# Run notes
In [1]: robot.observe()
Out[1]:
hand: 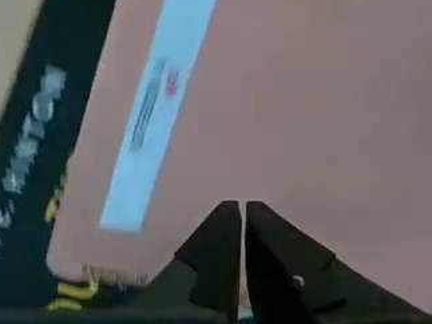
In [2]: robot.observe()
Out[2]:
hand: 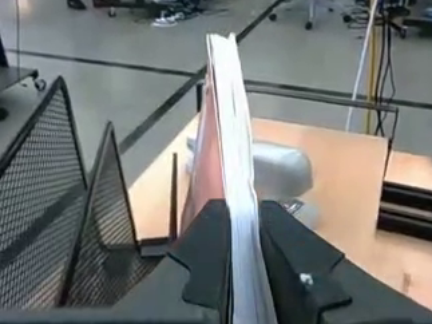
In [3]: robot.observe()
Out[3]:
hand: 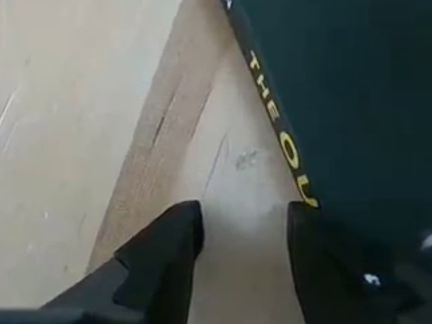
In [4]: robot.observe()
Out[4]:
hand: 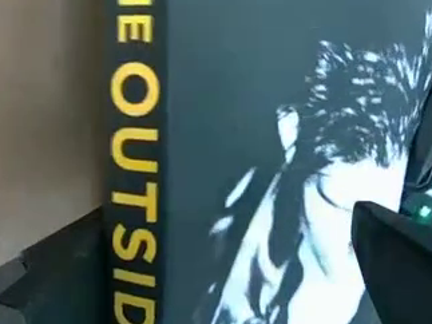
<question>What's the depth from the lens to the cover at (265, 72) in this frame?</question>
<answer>0.095m.</answer>
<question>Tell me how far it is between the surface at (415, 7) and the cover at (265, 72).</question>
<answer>0.061m.</answer>
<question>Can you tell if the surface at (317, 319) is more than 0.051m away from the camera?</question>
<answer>Yes.</answer>
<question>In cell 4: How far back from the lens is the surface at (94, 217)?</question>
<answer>0.093m.</answer>
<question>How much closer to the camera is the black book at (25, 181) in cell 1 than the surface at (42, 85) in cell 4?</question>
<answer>0.033m.</answer>
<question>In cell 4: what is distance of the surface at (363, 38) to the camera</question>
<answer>0.113m.</answer>
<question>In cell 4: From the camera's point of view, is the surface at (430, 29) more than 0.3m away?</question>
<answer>No.</answer>
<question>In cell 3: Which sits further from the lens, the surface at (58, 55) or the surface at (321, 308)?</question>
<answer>The surface at (58, 55).</answer>
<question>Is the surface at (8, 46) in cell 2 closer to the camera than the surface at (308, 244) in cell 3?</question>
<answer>No.</answer>
